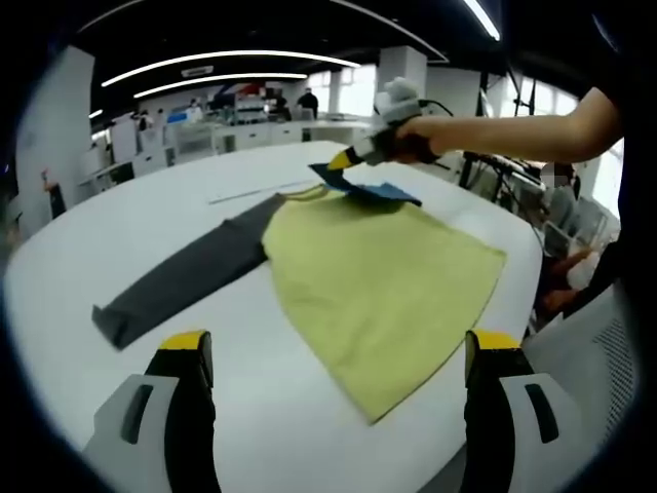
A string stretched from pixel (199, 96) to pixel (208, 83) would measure 44 cm.
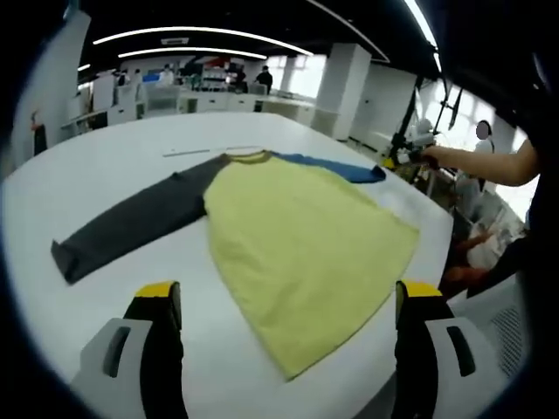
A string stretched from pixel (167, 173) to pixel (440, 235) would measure 66 cm.
